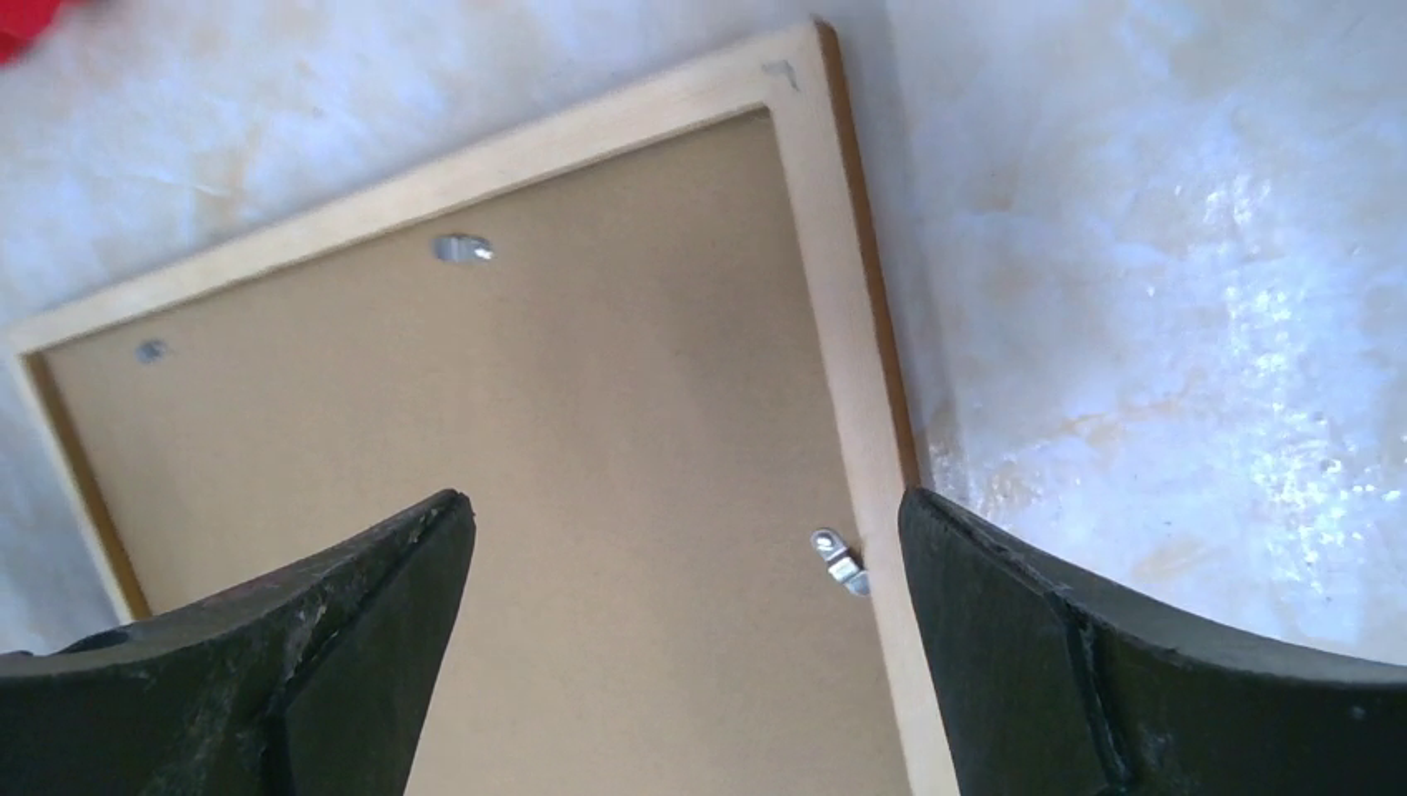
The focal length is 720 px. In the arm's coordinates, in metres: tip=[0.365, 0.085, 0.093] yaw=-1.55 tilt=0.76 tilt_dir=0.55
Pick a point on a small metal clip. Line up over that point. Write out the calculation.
Small metal clip: pixel (842, 564)
Going straight down, the gripper lands at: (797, 420)
Offset right in the picture ≈ 0.015 m
Offset up in the picture ≈ -0.045 m
Picture right, in the arm's axes = (cos(yaw), sin(yaw)) = (cos(-1.55), sin(-1.55)) = (0.021, -1.000)
Picture up, in the arm's axes = (-sin(yaw), cos(yaw)) = (1.000, 0.021)
Move = offset right · picture right + offset up · picture up = 0.015 · (0.021, -1.000) + (-0.045) · (1.000, 0.021) = (-0.045, -0.016) m
New position = tip + move = (0.365, 0.085) + (-0.045, -0.016) = (0.320, 0.069) m
Distance to move = √((-0.045)² + (-0.016)²) = 0.048 m
Lined up before the move (within 0.02 m)? 0.048 ≥ 0.02, so no
